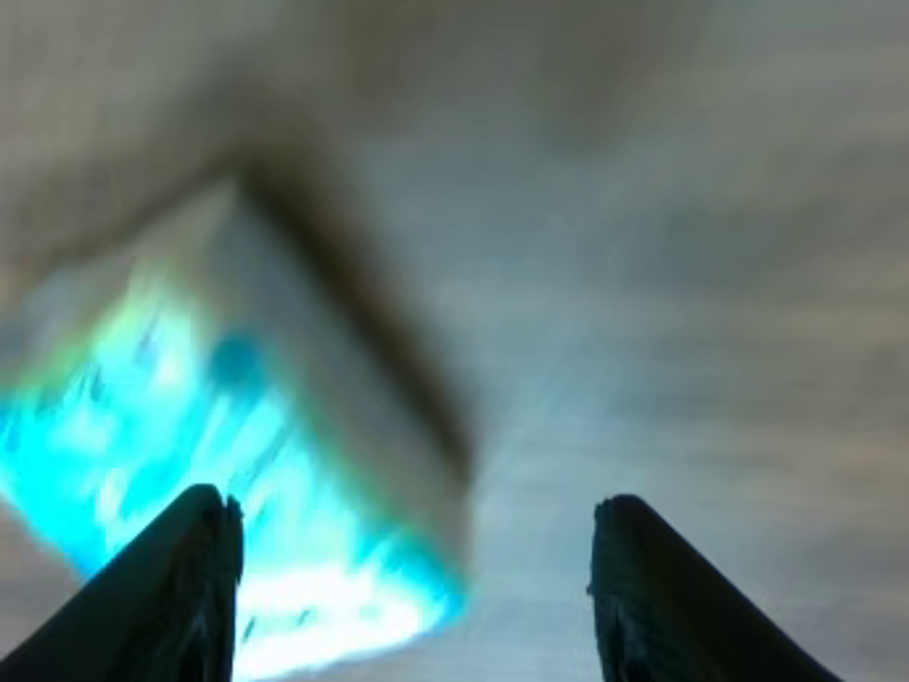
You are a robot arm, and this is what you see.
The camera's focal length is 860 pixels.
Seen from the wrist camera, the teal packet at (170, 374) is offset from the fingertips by 0.03 m to the left.
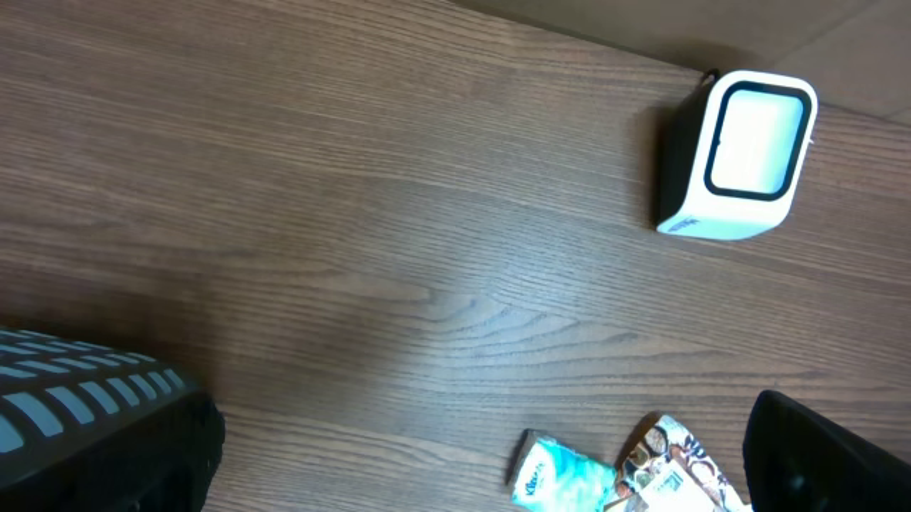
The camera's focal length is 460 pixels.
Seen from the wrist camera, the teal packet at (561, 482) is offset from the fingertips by 0.08 m to the right.
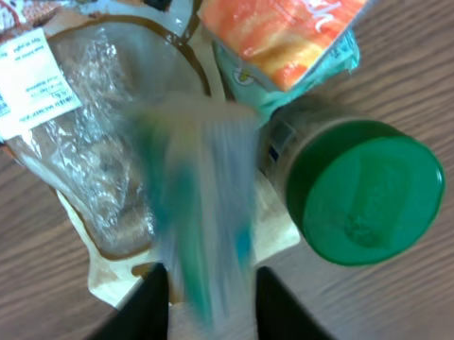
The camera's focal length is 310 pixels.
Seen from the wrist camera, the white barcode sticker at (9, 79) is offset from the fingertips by 0.10 m to the left.
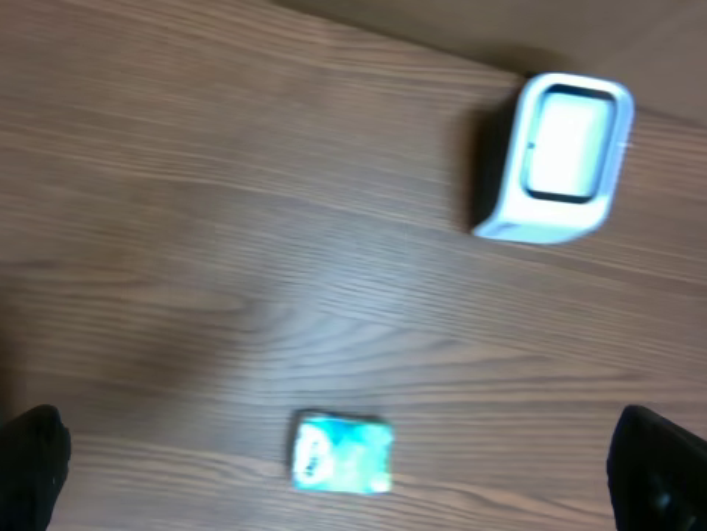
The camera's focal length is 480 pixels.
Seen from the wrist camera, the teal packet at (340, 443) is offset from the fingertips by 0.02 m to the right.
